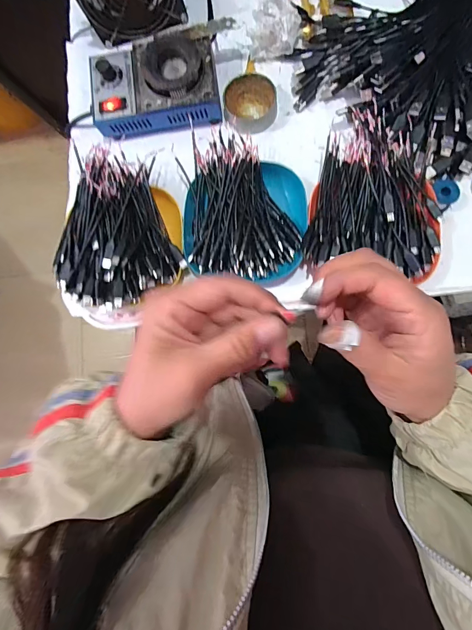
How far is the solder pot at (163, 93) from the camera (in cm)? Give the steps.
Edges: (91, 97), (216, 74)
Actual size ≈ 15.5 cm
Size in the image = √((216 - 91)² + (97 - 74)²) = 127 px
Focal length ≈ 350 px
Distance from the camera = focal length × actual size / size in the image = 350 × 15.5 / 127 = 42.7 cm
